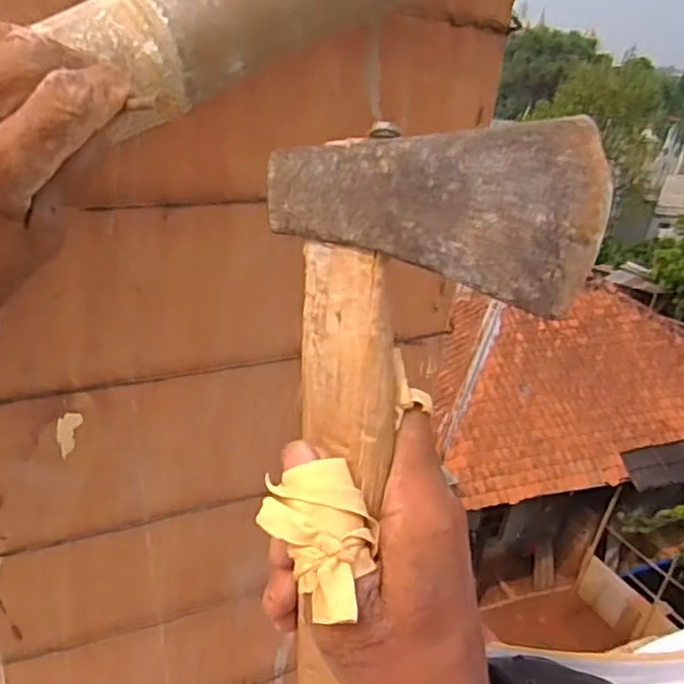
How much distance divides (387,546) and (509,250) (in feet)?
0.38

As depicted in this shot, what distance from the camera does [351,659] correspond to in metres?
0.24

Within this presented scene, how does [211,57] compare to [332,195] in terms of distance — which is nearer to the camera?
[332,195]

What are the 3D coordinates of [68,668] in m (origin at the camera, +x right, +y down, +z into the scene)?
(-0.233, 0.278, 0.543)

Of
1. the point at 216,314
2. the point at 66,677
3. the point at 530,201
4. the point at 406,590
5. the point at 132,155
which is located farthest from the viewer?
the point at 66,677

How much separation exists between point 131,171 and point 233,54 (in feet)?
0.34

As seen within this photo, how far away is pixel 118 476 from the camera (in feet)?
1.60

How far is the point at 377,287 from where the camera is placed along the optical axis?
0.25 metres

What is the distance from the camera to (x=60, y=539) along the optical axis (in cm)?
48.5

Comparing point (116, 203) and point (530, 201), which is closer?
point (530, 201)

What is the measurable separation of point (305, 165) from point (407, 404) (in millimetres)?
101

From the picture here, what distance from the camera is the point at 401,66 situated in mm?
494

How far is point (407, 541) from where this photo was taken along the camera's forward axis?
246 millimetres

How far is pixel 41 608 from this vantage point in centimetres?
50.3

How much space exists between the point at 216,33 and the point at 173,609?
1.536 feet

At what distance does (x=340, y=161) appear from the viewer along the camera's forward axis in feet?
0.79

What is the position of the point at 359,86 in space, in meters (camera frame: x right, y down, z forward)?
(0.011, -0.175, 0.483)

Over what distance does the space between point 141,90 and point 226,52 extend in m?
0.05

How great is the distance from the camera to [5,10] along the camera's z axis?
1.132ft

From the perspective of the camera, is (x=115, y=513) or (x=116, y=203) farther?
(x=115, y=513)

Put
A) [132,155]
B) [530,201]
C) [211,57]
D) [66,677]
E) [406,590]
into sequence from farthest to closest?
1. [66,677]
2. [132,155]
3. [211,57]
4. [406,590]
5. [530,201]

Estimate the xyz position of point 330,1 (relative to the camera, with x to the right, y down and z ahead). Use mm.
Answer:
(-7, -173, 359)

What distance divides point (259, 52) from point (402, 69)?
0.17 meters
